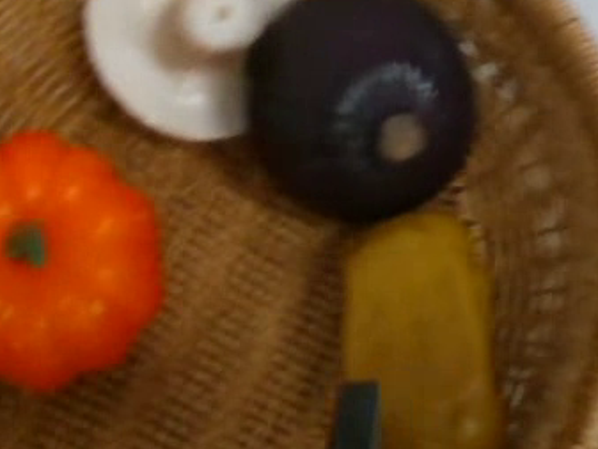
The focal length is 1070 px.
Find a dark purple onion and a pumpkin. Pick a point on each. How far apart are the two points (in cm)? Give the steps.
Dark purple onion: pixel (364, 98), depth: about 33.9 cm
Pumpkin: pixel (27, 259), depth: about 32.9 cm
Difference in the image plane: about 11.4 cm
Depth difference = 33.9 - 32.9 = 1.0 cm
Straight-line distance = sqrt(difference in the image plane^2 + depth difference^2) = sqrt(11.4^2 + 1.0^2) = 11.4 cm
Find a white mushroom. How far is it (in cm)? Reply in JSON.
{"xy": [181, 23], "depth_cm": 35.1}
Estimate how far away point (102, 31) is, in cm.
36.0
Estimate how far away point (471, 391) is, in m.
0.335
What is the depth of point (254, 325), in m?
0.386
